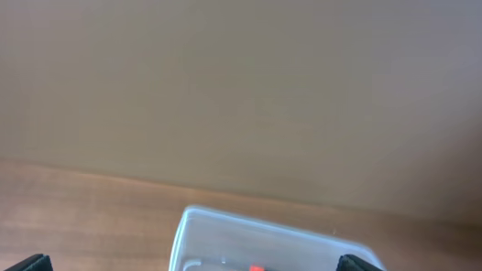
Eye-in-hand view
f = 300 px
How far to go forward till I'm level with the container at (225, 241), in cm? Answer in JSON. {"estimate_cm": 31.8}
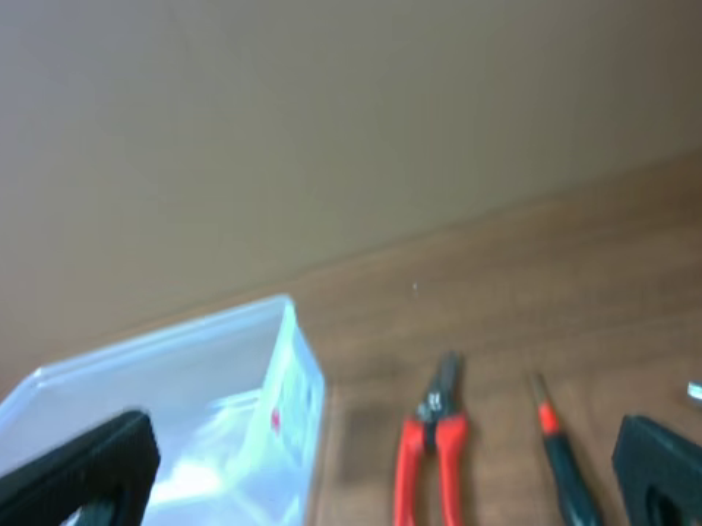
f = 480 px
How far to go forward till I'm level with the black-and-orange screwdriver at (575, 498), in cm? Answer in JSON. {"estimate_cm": 12.5}
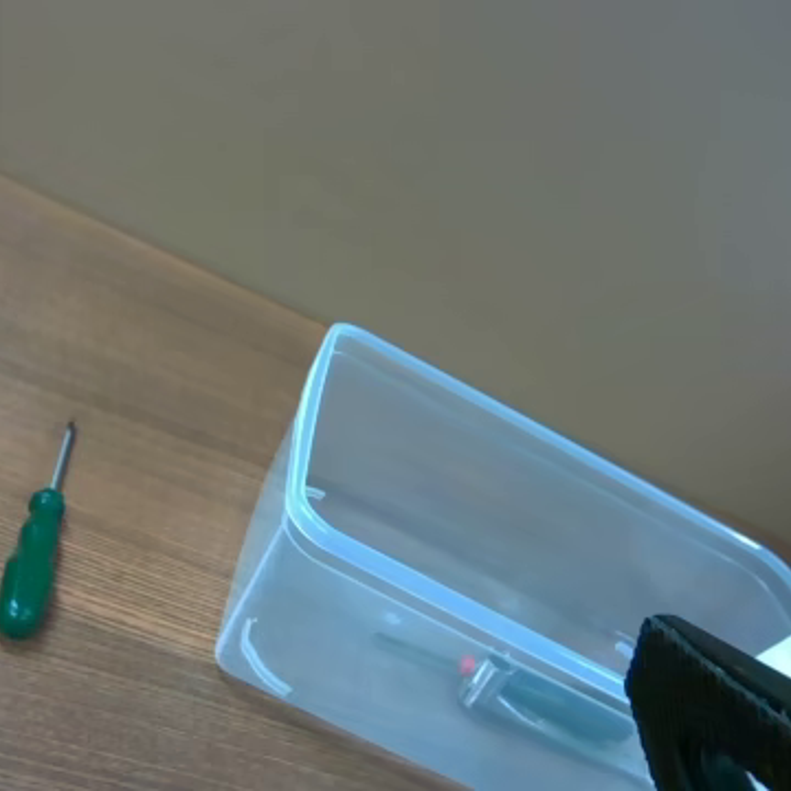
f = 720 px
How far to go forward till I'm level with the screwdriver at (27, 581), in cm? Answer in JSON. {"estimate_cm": 14.1}
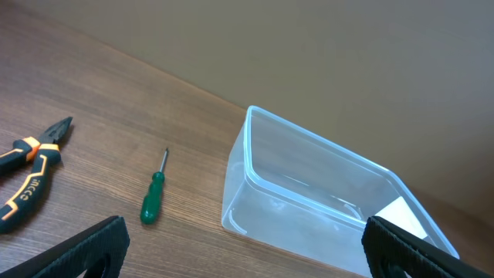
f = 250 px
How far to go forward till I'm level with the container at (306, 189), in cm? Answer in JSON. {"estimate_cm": 29.3}
